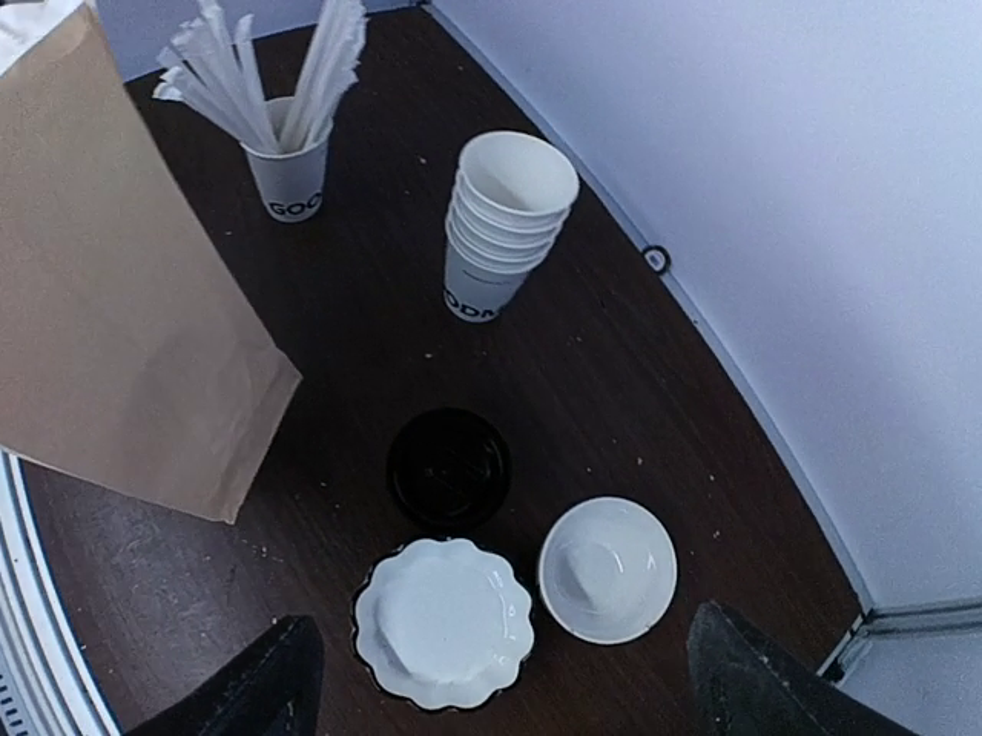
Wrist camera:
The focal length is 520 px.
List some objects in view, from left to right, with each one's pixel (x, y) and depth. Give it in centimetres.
- wrapped straw: [210, 69], 32.2 cm
- white paper cup: [289, 186], 44.7 cm
- white bowl: [441, 624], 37.7 cm
- black bowl: [448, 469], 37.5 cm
- white paper cup: [467, 239], 38.7 cm
- white paper cup: [474, 292], 44.5 cm
- white paper cup: [510, 178], 39.3 cm
- white bowl: [608, 566], 41.8 cm

